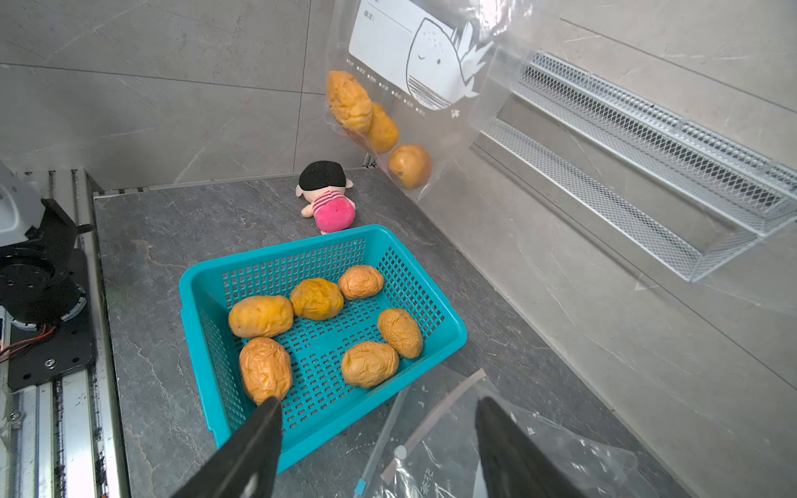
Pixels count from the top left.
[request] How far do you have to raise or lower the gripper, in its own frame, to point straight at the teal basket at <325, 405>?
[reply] 11.0 inches down.
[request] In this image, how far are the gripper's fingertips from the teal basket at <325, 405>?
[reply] 14.0 inches.
